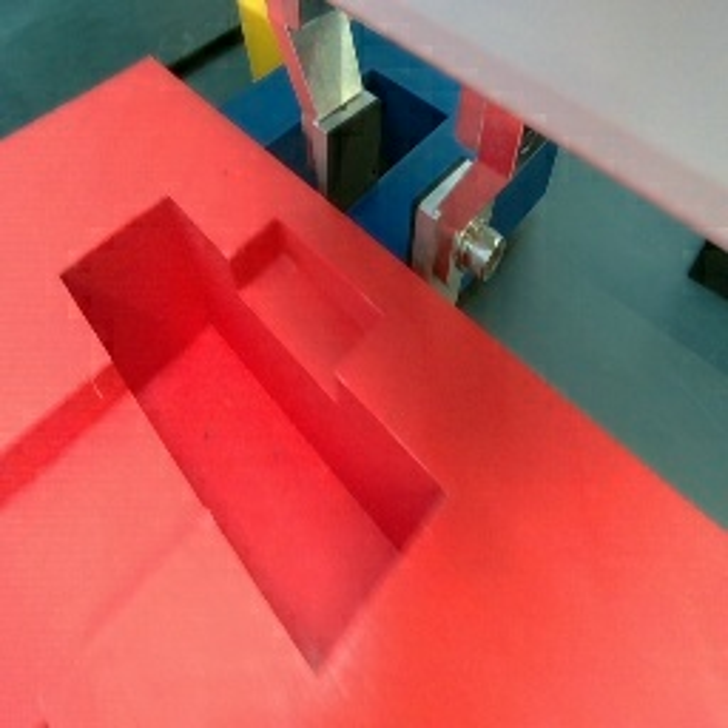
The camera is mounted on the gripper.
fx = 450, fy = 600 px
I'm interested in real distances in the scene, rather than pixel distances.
how far between the spot at pixel <177, 120> and the spot at pixel <61, 160>
Answer in a sentence.
Answer: The distance separating the spot at pixel <177, 120> and the spot at pixel <61, 160> is roughly 0.038 m.
Checking: how far is the spot at pixel <100, 359> from the spot at pixel <612, 544>? Answer in a sentence.
Answer: The distance from the spot at pixel <100, 359> to the spot at pixel <612, 544> is 0.112 m.
What's the depth to the spot at pixel <203, 402>? Tell me briefly.
Answer: The spot at pixel <203, 402> sits 0.152 m from the camera.
i need the depth for the spot at pixel <612, 544>
Answer in a sentence.
Answer: In this image, the depth of the spot at pixel <612, 544> is roughly 0.079 m.
